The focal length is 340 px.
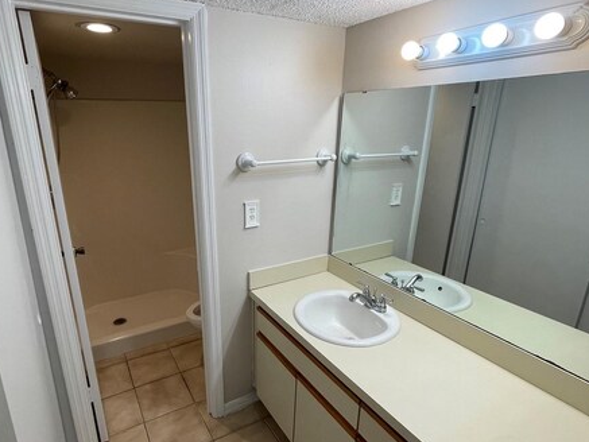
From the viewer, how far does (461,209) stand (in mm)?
1467

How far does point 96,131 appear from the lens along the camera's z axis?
2604 mm

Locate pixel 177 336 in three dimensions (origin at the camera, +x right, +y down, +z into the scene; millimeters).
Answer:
(-949, 922, 2606)

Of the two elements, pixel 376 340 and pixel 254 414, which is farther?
pixel 254 414

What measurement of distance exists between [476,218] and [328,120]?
851mm

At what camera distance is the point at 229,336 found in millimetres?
1826

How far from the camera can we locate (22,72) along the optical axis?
3.60 feet

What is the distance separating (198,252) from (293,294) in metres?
0.53

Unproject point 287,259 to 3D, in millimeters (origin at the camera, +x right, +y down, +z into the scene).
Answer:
(-51, 217, 1900)

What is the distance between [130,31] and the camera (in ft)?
5.66

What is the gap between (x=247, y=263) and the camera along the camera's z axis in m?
1.76

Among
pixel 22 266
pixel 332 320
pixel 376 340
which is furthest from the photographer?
pixel 332 320

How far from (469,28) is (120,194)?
2.69 m

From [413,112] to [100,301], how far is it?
2.90 meters

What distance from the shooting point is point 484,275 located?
1.41m

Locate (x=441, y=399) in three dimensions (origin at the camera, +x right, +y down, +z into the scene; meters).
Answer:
(0.46, 0.57, 1.12)

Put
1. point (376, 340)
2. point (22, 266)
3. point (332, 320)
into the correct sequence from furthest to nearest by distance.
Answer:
point (332, 320), point (376, 340), point (22, 266)

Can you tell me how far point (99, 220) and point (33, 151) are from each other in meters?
1.82

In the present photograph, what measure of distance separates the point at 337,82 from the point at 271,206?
28.6 inches

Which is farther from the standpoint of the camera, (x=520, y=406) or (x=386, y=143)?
(x=386, y=143)

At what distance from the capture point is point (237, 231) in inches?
66.1

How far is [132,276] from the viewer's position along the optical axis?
305 centimetres

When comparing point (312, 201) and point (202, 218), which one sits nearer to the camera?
point (202, 218)
